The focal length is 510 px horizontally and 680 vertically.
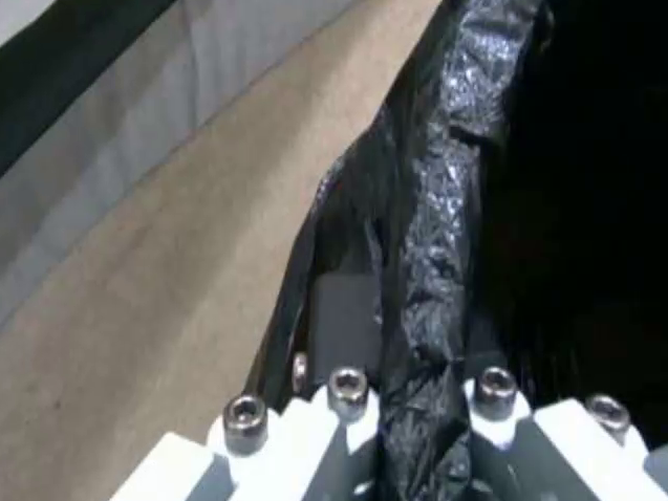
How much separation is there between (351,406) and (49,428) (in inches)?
17.34

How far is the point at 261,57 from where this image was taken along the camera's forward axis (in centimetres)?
66.4

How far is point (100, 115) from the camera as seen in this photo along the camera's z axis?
495 millimetres

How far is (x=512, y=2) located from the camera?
0.12 metres

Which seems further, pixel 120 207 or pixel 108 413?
pixel 120 207

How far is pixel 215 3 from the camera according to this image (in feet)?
1.82

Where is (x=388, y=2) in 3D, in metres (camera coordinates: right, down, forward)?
(0.086, -0.287, 0.790)

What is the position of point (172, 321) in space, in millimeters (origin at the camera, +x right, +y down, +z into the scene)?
(-160, 53, 508)

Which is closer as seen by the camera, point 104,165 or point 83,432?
point 83,432

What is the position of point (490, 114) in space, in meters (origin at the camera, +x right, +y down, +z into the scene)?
(0.035, -0.023, 0.114)

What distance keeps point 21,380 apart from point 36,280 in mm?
80

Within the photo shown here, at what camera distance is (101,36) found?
38.2 cm

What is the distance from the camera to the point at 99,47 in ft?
1.26

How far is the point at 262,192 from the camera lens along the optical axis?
596 mm

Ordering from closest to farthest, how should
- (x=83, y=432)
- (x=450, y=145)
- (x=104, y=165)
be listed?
(x=450, y=145) < (x=83, y=432) < (x=104, y=165)

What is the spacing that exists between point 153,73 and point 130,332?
19.9cm

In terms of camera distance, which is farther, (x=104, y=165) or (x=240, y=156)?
(x=240, y=156)

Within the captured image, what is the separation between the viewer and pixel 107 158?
527mm

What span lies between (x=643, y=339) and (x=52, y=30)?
1.219ft

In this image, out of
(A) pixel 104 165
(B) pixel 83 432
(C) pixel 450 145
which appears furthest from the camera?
(A) pixel 104 165

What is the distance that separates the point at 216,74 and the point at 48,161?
212 mm

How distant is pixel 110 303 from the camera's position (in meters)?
0.51
